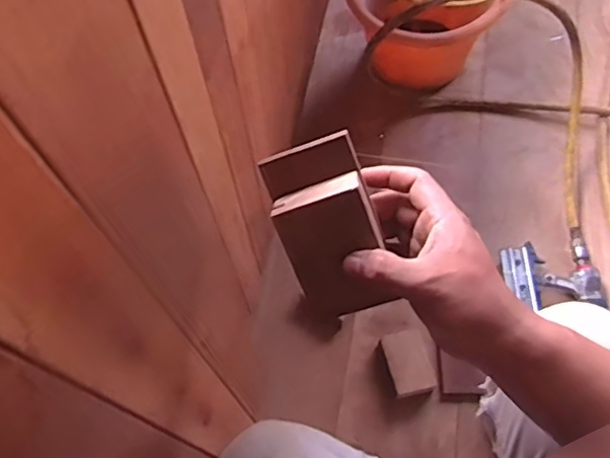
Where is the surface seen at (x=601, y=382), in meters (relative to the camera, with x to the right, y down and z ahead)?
(0.183, 0.095, 0.360)

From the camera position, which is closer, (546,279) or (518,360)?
(518,360)

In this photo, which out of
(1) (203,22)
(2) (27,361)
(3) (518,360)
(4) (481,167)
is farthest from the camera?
(4) (481,167)

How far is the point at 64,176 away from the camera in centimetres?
23.9

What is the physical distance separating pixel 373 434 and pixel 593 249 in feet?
1.486

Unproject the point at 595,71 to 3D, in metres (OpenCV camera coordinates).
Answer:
(0.562, -0.305, 1.131)

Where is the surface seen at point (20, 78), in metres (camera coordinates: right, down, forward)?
(-0.097, -0.052, 0.200)

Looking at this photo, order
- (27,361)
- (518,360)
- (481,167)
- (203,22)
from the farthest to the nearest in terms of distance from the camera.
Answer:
(481,167)
(203,22)
(518,360)
(27,361)

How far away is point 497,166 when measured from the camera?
105.8cm

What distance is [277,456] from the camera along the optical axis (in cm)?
57.6

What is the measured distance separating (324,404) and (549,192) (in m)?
0.500

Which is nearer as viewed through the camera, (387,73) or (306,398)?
(306,398)

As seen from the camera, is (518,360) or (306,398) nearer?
(518,360)

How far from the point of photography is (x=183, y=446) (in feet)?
1.584

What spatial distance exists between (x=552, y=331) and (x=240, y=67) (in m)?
0.419

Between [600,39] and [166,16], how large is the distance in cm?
102.8

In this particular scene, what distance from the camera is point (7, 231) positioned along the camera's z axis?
208 mm

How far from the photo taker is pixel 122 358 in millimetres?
324

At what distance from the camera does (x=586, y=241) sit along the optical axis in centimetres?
93.3

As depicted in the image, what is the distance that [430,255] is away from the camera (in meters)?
0.367

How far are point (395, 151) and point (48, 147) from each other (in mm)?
897

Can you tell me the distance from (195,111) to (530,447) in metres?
0.395

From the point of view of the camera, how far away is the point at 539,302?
908mm
